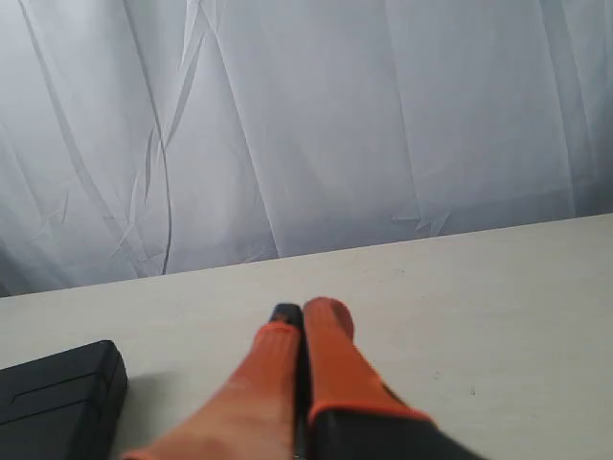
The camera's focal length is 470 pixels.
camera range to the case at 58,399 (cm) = 43.2
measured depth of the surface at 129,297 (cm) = 72.0
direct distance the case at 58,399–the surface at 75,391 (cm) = 1.4
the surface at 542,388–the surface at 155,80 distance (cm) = 66.8
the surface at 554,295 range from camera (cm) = 50.3
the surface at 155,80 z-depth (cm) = 75.7
